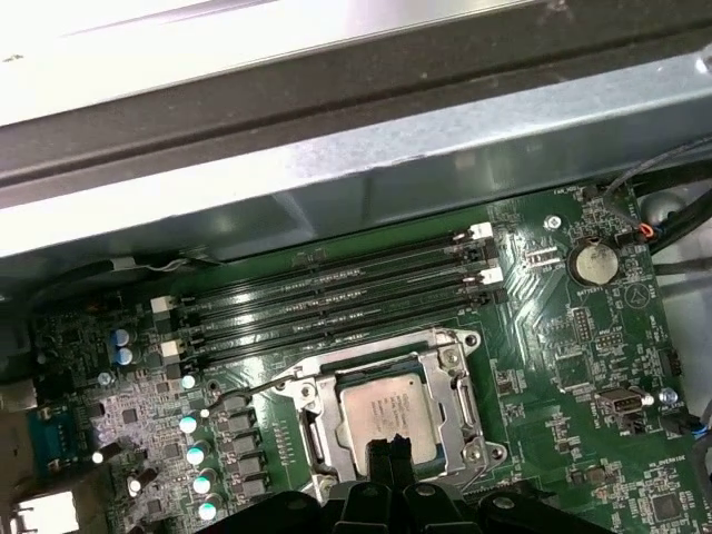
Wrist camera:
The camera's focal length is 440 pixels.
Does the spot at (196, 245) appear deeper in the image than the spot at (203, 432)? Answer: no
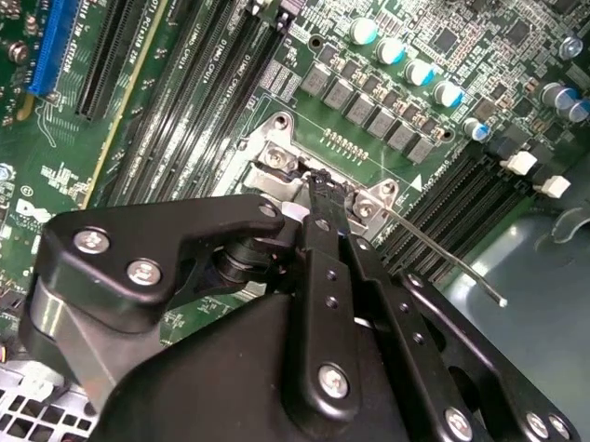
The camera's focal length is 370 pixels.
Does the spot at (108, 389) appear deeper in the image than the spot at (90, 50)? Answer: no
